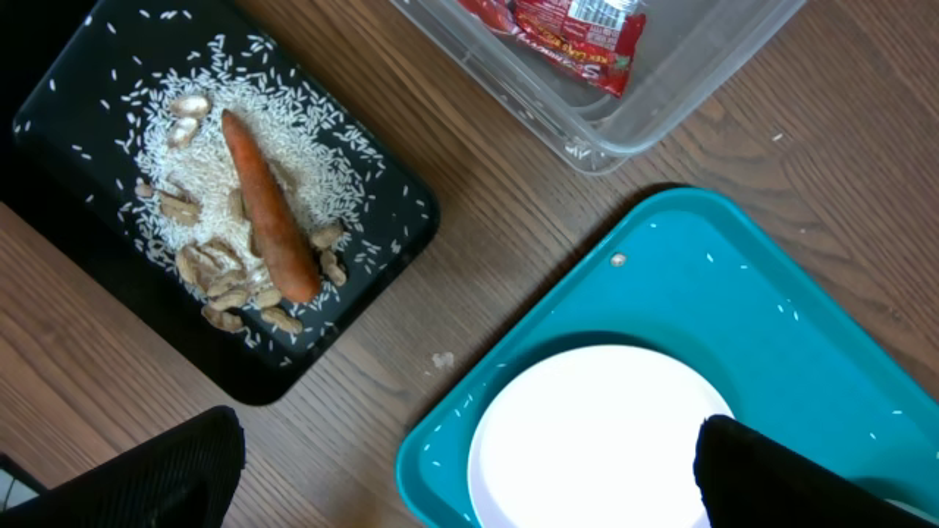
The length of the orange carrot stick at (x=282, y=242) is about 13.4 cm.
The orange carrot stick at (x=282, y=242) has a width of 2.4 cm.
The Euclidean distance from the teal tray at (x=709, y=299) to the orange carrot stick at (x=282, y=242) measures 28.1 cm.
